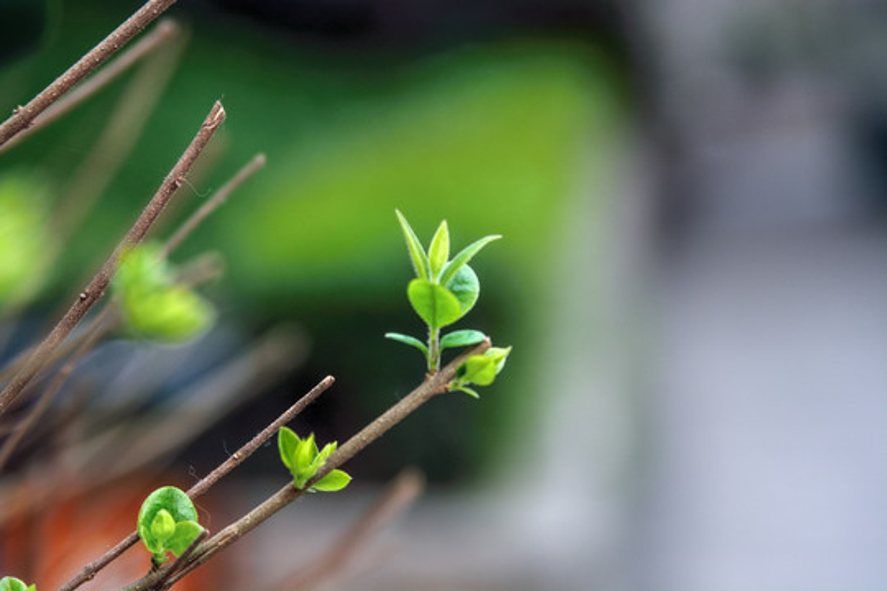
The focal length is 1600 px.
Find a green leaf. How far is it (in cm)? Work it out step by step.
Position in the image: (158, 297)
Opposite edges: (122, 256), (196, 335)
Span in the image = √((196 - 122)² + (335 - 256)²) = 108 px
Real span ≈ 3.0 cm
Distance from the camera = focal length · real span / span in the image = 1600 · 3.0 / 108 = 44.4 cm
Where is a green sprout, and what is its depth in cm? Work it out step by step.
Position in the image: (447, 306)
Opposite edges: (399, 212), (475, 396)
Span in the image = √((475 - 399)² + (396 - 212)²) = 199 px
Real span ≈ 3.9 cm
Distance from the camera = focal length · real span / span in the image = 1600 · 3.9 / 199 = 31.4 cm
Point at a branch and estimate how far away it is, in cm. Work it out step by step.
Position in the image: (212, 204)
Opposite edges: (163, 251), (263, 155)
Span in the image = √((263 - 163)² + (251 - 155)²) = 139 px
Real span ≈ 3.3 cm
Distance from the camera = focal length · real span / span in the image = 1600 · 3.3 / 139 = 38.0 cm
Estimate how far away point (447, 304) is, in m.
0.308
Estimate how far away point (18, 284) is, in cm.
46.5
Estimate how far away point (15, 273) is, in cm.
46.3
